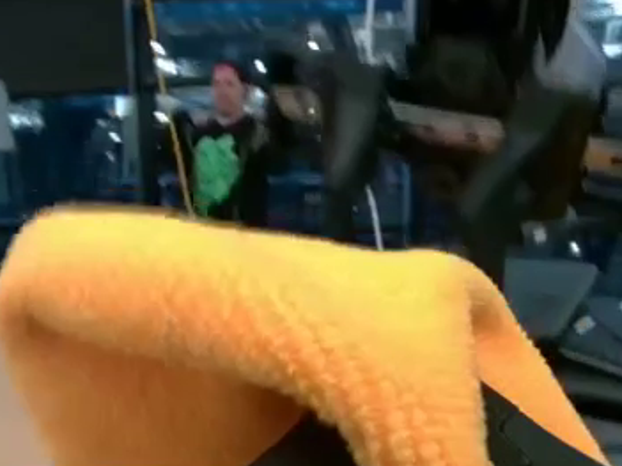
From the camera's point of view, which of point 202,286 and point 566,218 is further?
point 566,218

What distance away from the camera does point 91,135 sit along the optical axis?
3206 mm

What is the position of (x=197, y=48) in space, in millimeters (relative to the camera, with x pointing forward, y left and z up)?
(3117, 602, 979)

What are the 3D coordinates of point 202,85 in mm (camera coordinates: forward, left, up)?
(3137, 579, 787)

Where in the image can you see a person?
(225,139)

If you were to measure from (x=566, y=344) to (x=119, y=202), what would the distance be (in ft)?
9.162

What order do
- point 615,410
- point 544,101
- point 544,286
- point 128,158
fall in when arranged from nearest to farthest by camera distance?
point 544,101
point 615,410
point 544,286
point 128,158

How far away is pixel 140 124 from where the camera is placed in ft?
10.375

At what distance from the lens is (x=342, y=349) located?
0.231 feet

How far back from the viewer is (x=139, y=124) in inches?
124.60

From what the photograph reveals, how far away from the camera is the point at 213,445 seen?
9.7 centimetres

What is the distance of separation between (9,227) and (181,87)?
128.4 cm

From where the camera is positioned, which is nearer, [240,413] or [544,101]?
[240,413]

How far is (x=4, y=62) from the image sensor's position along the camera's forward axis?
3179mm

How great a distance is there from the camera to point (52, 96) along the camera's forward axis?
318.8 cm

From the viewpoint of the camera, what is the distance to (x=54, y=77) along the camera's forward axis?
3.170 metres

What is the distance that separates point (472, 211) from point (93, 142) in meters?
3.307

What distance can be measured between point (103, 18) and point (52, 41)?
0.312 m
